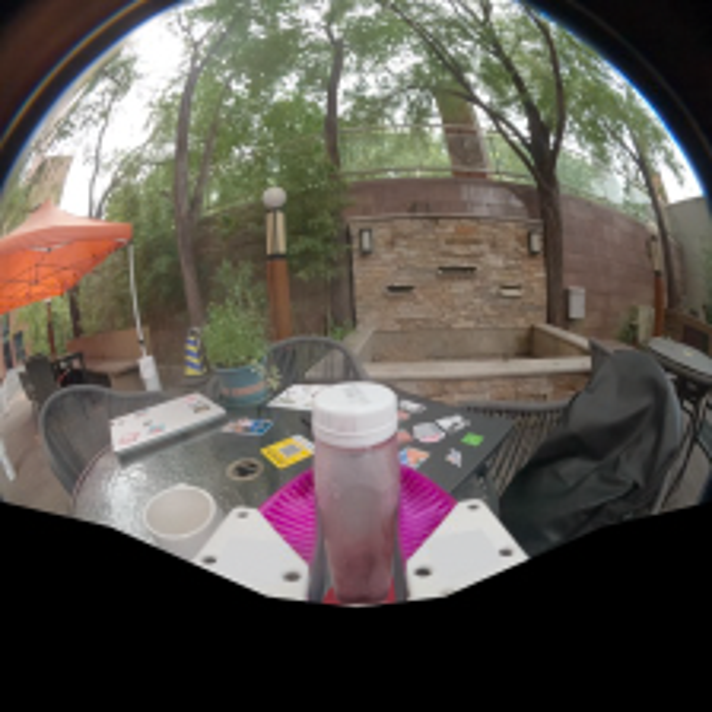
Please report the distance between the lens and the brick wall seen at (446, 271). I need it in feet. 10.6
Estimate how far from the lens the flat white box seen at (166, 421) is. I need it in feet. 1.6
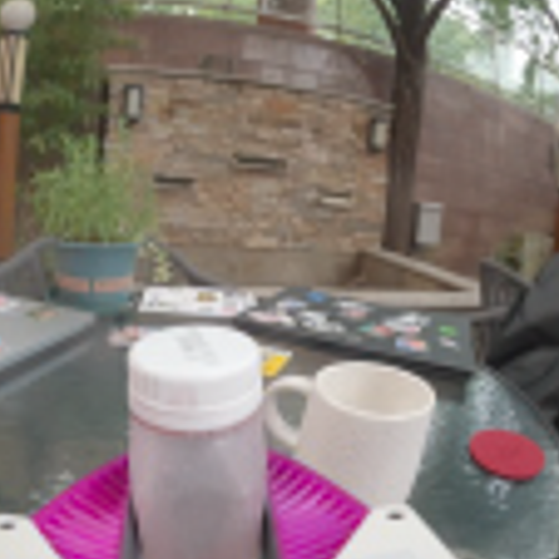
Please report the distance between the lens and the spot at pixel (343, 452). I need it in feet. 0.8
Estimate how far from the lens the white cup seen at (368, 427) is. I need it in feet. 0.8
